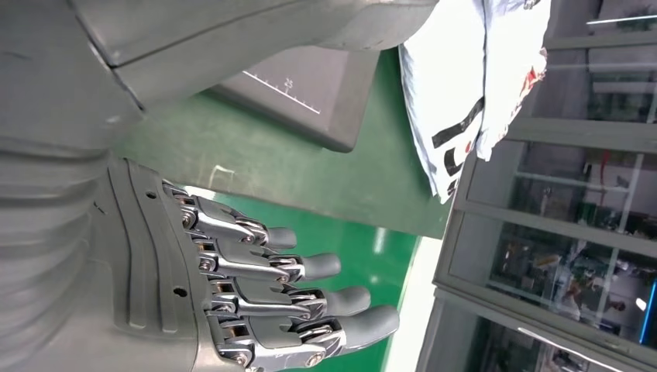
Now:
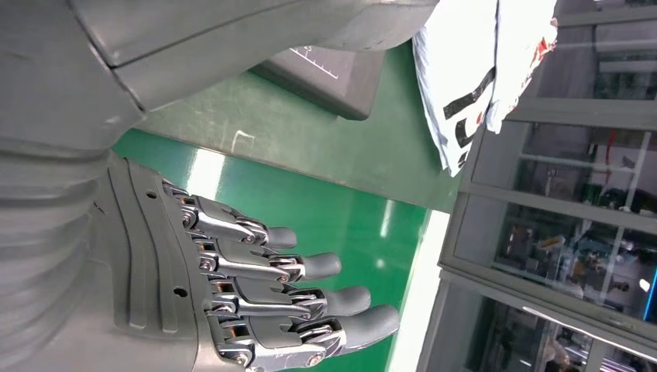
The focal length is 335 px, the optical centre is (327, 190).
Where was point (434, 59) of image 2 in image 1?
[421, 90]
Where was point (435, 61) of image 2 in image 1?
[422, 92]
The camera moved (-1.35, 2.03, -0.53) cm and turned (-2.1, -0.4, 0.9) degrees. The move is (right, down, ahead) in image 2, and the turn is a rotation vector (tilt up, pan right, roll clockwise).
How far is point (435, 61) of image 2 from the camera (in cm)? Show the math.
Match in image 1: (422, 92)
Lens distortion: small
With the camera's turn undone = (422, 92) rotated by (2.1, 0.4, -0.9) degrees = (424, 77)
Disparity in y = 77 - 61 = 16 px
Pixels from centre = 77 - 190 = -113 px
Depth = (focal length * move down - pixels from centre * move ahead) / disparity = (335 * 2.03 - (-113) * (-0.53)) / 16 = (680.05 - 59.89) / 16 = 620.16 / 16 = 38.8 cm
